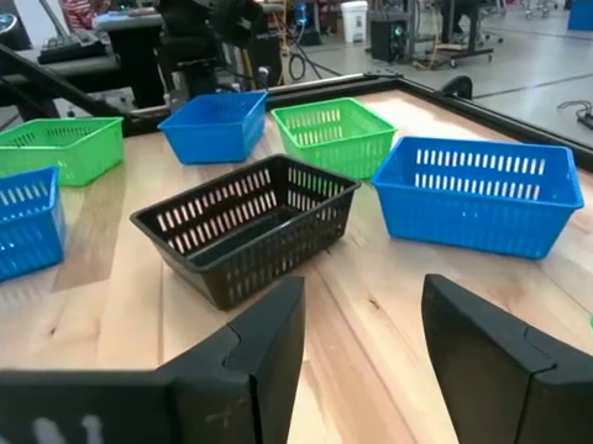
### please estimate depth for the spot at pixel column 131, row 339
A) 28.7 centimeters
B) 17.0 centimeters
A

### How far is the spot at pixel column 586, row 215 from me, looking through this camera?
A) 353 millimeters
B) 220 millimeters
A

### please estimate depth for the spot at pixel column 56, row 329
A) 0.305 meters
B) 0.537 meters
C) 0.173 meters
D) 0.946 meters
A

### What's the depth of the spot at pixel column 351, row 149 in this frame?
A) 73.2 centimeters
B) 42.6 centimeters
B

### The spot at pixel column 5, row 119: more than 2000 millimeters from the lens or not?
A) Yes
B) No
B

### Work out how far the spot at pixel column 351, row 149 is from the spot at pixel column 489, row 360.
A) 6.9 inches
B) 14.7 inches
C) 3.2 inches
B

